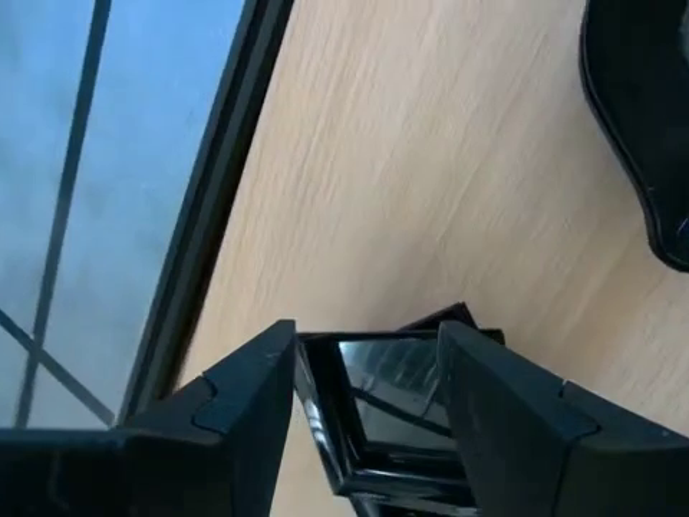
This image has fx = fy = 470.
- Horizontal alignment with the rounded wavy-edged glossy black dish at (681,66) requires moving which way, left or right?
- right
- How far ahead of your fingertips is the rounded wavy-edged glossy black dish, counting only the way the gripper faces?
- around 12 millimeters
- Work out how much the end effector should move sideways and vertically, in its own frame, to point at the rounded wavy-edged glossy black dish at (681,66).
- right: 67 millimeters, then up: 61 millimeters
